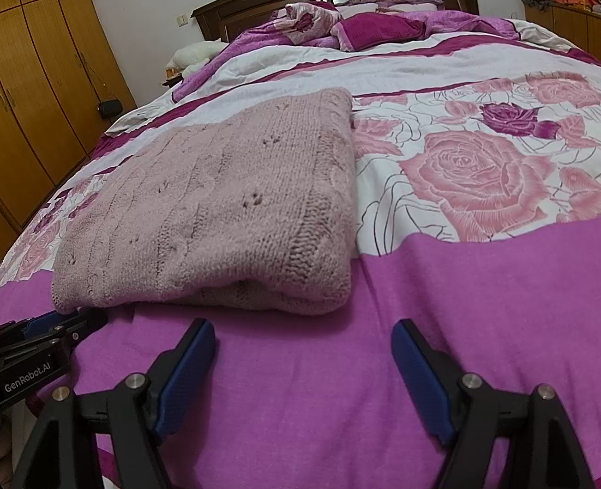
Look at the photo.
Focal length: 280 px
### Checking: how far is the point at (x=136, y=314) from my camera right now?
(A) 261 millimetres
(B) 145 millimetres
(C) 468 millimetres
(B)

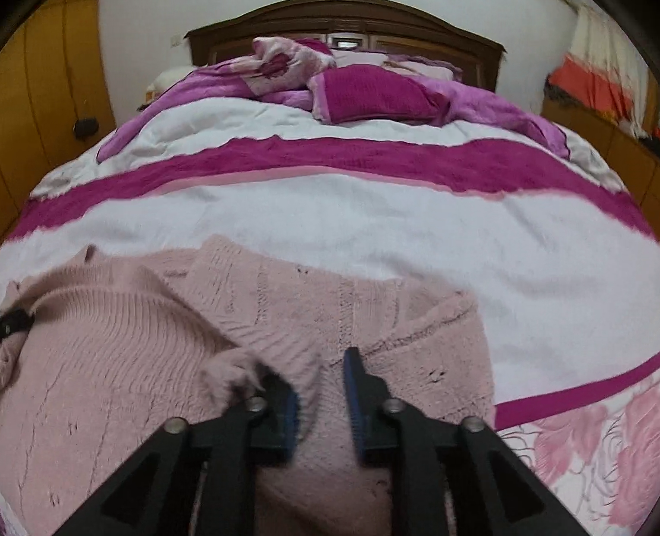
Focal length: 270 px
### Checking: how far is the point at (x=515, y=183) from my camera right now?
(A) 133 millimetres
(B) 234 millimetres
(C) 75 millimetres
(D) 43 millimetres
(B)

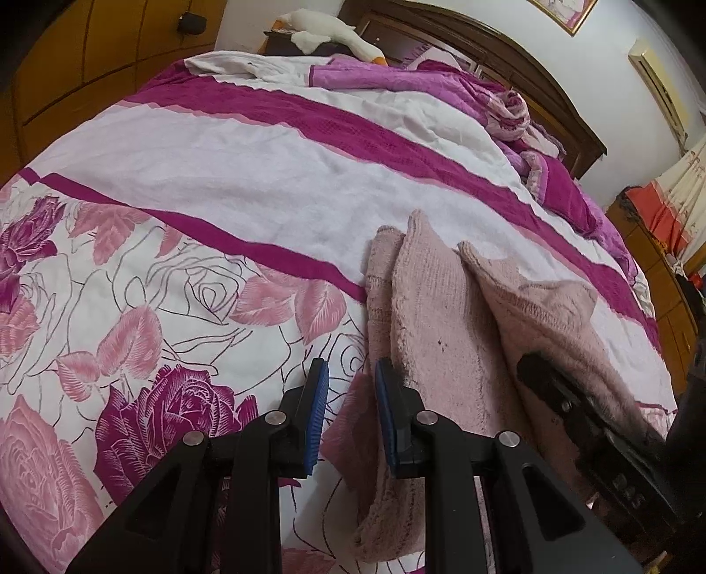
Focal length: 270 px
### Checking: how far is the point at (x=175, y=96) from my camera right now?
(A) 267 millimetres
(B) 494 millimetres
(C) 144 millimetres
(A)

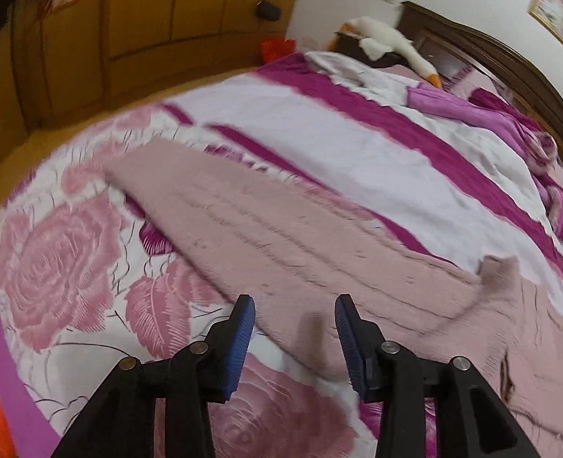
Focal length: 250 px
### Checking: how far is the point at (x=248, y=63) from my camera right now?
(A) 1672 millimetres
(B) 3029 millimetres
(A)

